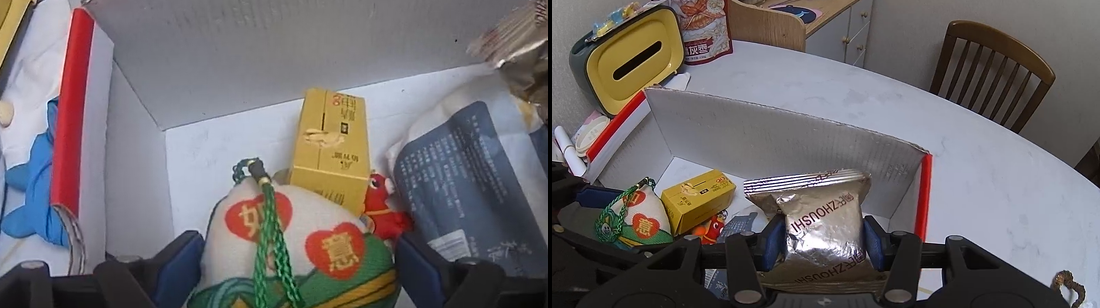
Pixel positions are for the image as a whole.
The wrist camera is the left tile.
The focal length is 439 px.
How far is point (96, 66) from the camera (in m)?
0.161
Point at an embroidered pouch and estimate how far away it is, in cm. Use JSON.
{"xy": [294, 266], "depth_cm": 13.0}
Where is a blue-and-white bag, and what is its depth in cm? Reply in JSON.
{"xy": [487, 189], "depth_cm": 17.0}
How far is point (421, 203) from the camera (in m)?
0.200
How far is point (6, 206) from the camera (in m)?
0.238
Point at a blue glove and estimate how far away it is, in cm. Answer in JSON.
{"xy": [36, 189], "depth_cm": 20.6}
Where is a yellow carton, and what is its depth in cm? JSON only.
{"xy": [332, 142], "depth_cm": 18.0}
